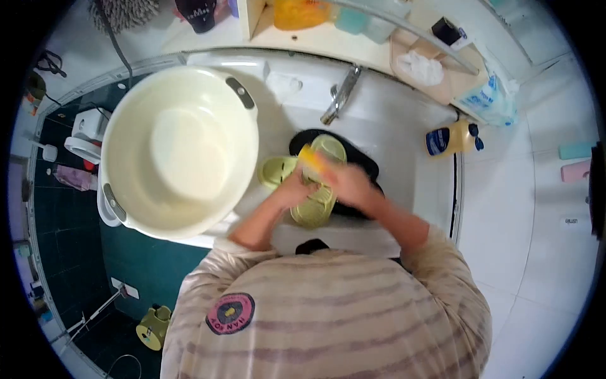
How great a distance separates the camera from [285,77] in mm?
403

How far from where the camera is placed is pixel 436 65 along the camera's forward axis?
0.759 feet

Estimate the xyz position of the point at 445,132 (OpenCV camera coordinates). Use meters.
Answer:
(0.358, -0.150, 0.397)

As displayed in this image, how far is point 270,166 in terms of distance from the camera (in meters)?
0.501

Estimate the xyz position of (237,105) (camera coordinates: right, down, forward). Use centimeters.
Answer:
(-12.9, -15.8, 32.0)

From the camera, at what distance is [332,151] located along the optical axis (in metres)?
0.479

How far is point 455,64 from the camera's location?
0.700 ft

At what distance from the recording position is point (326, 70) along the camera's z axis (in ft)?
1.317

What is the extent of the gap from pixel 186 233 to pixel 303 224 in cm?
24.7

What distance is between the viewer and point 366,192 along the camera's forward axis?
1.366 ft

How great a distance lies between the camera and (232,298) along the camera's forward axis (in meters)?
0.203

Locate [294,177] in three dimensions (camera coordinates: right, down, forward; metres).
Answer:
(-0.027, -0.027, 0.417)

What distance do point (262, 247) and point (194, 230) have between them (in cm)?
13.4

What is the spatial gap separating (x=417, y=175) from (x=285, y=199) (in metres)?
0.396

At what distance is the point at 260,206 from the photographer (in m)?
0.365
